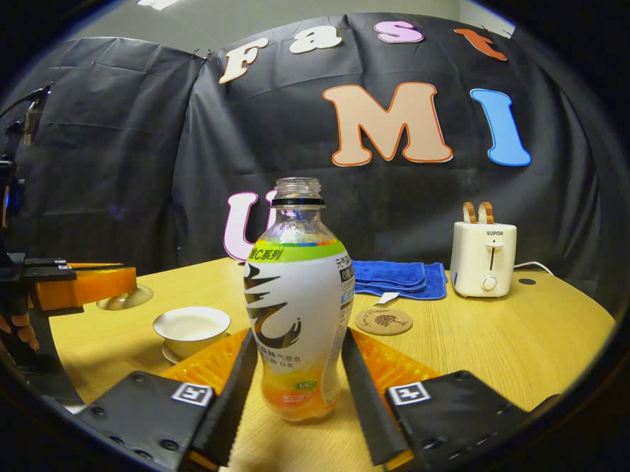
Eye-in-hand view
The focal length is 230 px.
the round coaster @ x=383, y=321 to pixel x=211, y=224 dist (meters): 0.803
the folded blue towel observed depth (meters): 0.473
